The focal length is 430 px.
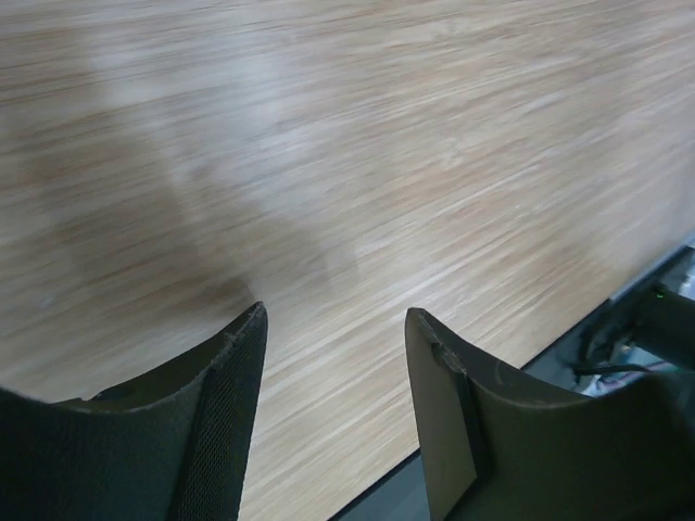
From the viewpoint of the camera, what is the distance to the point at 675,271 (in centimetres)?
43.8

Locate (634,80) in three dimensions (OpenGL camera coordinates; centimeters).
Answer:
(16.7, 10.6, -24.6)

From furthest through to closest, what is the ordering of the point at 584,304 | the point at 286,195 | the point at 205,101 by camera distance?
the point at 584,304 > the point at 286,195 > the point at 205,101

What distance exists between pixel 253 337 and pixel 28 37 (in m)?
0.09

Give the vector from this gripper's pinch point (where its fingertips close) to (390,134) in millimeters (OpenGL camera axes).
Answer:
(19, 65, -6)

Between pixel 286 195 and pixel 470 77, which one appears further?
pixel 470 77

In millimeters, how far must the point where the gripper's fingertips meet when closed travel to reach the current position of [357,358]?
55

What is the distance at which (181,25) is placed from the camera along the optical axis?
0.10m

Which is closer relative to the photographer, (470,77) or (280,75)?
(280,75)

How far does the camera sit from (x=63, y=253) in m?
0.11

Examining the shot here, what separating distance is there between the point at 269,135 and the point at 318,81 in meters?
0.02

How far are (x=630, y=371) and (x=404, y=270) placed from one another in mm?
345

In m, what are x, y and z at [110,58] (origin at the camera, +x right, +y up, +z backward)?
(-0.055, 0.047, -0.097)

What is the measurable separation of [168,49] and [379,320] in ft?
0.44

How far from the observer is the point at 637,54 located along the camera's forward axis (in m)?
0.23

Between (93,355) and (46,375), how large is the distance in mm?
12

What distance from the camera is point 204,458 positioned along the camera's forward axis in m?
0.08

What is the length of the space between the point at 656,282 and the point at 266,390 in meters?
0.41

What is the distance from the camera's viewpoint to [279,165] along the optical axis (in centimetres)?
13.4

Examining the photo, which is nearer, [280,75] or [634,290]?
[280,75]

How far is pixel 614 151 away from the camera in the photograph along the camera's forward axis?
0.874 feet

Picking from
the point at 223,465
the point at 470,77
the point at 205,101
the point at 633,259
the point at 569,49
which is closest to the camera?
the point at 223,465

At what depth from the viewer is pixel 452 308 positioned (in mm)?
228

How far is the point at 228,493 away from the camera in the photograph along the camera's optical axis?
3.78 inches

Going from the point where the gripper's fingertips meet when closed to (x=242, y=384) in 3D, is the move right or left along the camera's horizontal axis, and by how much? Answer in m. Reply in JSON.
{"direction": "left", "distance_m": 0.024}

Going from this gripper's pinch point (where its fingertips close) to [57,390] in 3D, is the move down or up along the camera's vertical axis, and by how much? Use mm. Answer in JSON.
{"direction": "down", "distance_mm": 18}

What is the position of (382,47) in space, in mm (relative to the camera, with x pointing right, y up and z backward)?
(11, 70, -138)
